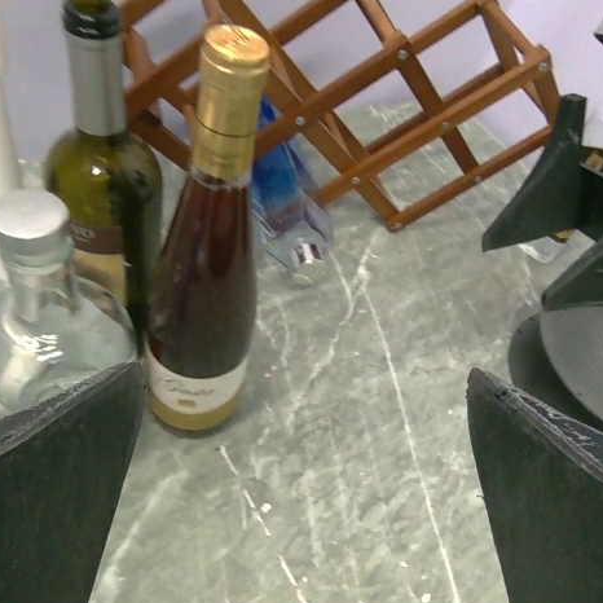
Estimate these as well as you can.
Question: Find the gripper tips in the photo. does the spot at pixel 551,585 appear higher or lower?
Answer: lower

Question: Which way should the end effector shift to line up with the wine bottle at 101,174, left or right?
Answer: left

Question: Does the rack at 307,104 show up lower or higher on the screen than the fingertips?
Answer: higher

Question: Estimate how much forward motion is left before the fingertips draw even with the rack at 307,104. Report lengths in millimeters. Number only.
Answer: 374

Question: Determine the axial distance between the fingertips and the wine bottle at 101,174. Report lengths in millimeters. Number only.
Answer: 197

